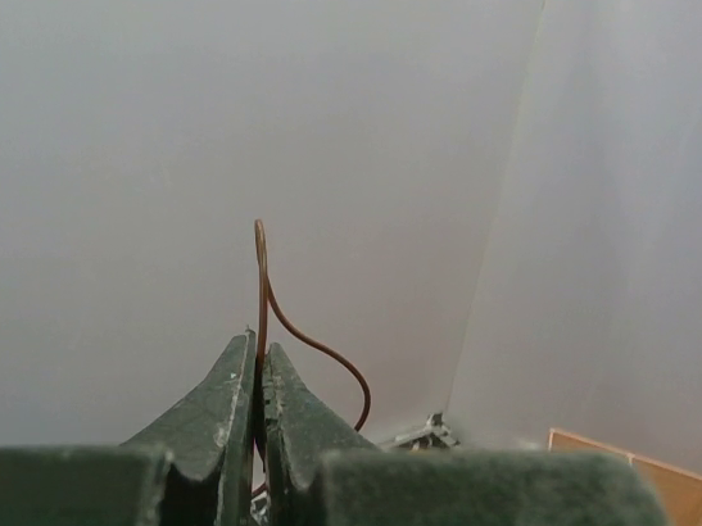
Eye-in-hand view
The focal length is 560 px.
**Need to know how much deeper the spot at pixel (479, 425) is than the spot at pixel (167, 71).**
Roughly 48.4 cm

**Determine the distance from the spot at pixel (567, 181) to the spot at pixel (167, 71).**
Roughly 57.2 cm

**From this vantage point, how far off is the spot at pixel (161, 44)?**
Roughly 55.3 cm

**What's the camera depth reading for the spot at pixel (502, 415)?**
Roughly 100.4 cm

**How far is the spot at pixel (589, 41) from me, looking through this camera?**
Roughly 78.4 cm

